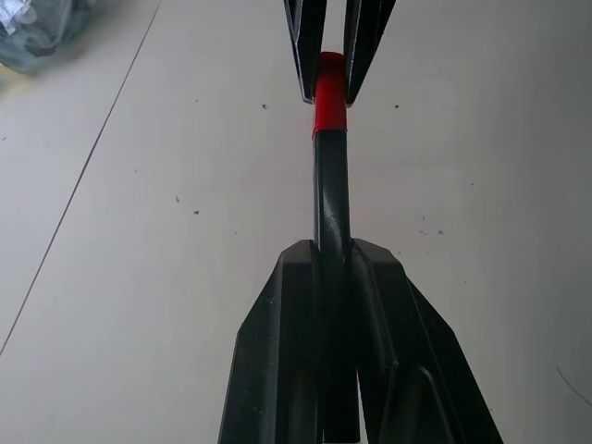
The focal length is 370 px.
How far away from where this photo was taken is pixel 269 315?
0.067 metres

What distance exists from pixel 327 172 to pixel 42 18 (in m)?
0.412

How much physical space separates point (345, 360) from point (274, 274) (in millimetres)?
24

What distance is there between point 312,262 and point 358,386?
0.029m

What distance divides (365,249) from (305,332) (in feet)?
0.092

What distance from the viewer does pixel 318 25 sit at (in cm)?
10.0

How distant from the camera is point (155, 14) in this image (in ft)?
1.102

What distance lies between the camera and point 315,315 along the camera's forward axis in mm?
65

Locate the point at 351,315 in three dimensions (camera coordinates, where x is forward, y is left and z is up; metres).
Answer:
(0.080, -0.012, -0.020)

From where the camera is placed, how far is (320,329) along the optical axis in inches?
2.50

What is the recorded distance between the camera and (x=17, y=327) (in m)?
0.218

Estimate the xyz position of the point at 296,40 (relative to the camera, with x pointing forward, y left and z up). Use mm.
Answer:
(102, 0, 51)

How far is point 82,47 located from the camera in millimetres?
340

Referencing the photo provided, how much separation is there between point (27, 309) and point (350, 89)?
23.5cm

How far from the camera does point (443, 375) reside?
5.8 centimetres

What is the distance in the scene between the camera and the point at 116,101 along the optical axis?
297 millimetres

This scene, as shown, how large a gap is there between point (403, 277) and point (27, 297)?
9.83 inches

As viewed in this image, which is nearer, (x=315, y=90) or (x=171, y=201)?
(x=315, y=90)

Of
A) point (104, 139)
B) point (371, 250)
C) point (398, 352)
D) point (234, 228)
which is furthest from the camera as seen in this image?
point (104, 139)

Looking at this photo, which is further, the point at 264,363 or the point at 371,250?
the point at 371,250

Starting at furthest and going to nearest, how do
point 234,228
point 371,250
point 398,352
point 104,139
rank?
point 104,139
point 234,228
point 371,250
point 398,352

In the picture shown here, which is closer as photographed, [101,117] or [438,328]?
[438,328]

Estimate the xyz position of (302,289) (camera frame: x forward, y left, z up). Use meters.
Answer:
(0.069, -0.001, -0.013)
